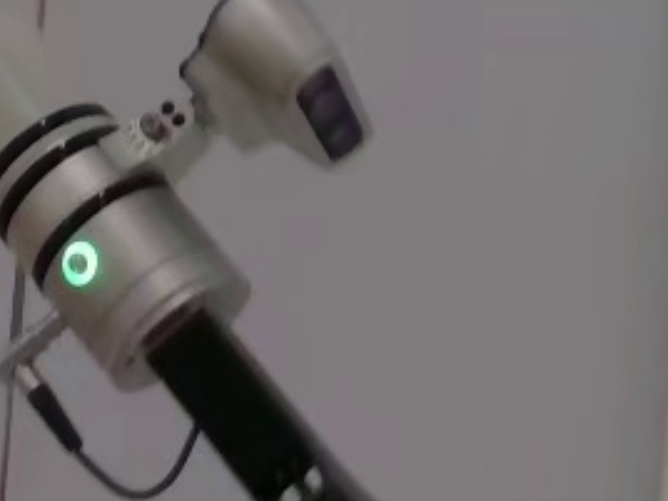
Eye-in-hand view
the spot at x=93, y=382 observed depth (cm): 76.1
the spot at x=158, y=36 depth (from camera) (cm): 75.3
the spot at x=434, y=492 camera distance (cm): 81.9
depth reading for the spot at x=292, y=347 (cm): 79.0
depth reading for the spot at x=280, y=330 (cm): 78.8
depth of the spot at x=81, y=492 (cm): 76.3
